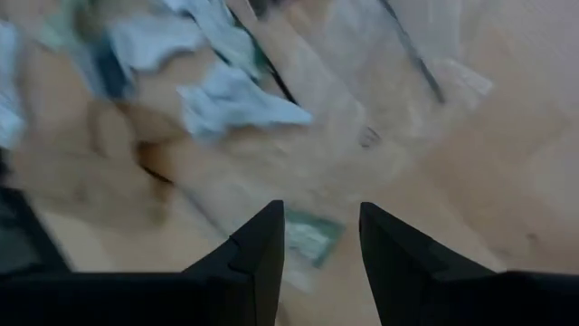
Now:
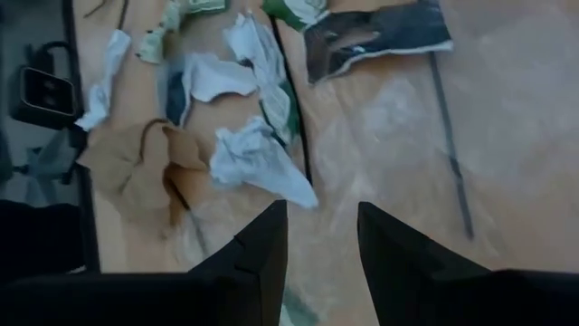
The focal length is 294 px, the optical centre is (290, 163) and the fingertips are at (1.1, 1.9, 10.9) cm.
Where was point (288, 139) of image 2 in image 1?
[257, 74]
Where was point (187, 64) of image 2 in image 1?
[114, 37]
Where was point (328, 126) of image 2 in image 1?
[292, 51]
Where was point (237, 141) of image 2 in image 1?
[205, 93]
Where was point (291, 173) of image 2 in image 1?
[274, 102]
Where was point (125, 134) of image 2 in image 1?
[64, 132]
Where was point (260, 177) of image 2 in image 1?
[242, 116]
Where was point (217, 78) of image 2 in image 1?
[155, 40]
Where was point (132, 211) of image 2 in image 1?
[105, 211]
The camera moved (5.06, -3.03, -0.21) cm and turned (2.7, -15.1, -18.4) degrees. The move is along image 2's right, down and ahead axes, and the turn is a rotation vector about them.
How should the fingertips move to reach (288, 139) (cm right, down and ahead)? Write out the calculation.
Same point in image 1: (257, 74)
Lens distortion: small
Corrected for the turn = (257, 74) rotated by (-2.7, 15.1, 18.4) degrees = (361, 94)
Parallax in x = 361 − 288 = 73 px
Pixels from centre = 361 − 290 = 71 px
Depth = (focal length × move right − pixels from centre × move ahead) / parallax = (294 × 5.06 − 71 × (-0.21)) / 73 = (1487.64 − (-14.91)) / 73 = 1502.55 / 73 = 20.6 cm
Right of the camera = (x − centre x) × depth / focal length = (288 − 290) × 20.6 / 294 = -0.1 cm
Down from the camera = (y − centre y) × depth / focal length = (139 − 163) × 20.6 / 294 = -1.7 cm
Offset = (right, down, depth) − fingertips = (-0.1, -1.7, 20.6) − (1.1, 1.9, 10.9) = (-1.2, -3.6, 9.7) cm
Between the fingers? no
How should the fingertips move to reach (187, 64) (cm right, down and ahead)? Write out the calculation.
Same point in image 1: (114, 37)
Lens distortion: small
Corrected for the turn = (114, 37) rotated by (-2.7, 15.1, 18.4) degrees = (247, 32)
Parallax in x = 247 − 187 = 60 px
Pixels from centre = 247 − 290 = -43 px
Depth = (focal length × move right − pixels from centre × move ahead) / parallax = (294 × 5.06 − (-43) × (-0.21)) / 60 = (1487.64 − 9.03) / 60 = 1478.61 / 60 = 24.6 cm
Right of the camera = (x − centre x) × depth / focal length = (187 − 290) × 24.6 / 294 = -8.6 cm
Down from the camera = (y − centre y) × depth / focal length = (64 − 163) × 24.6 / 294 = -8.3 cm
Offset = (right, down, depth) − fingertips = (-8.6, -8.3, 24.6) − (1.1, 1.9, 10.9) = (-9.7, -10.2, 13.7) cm
Between the fingers? no
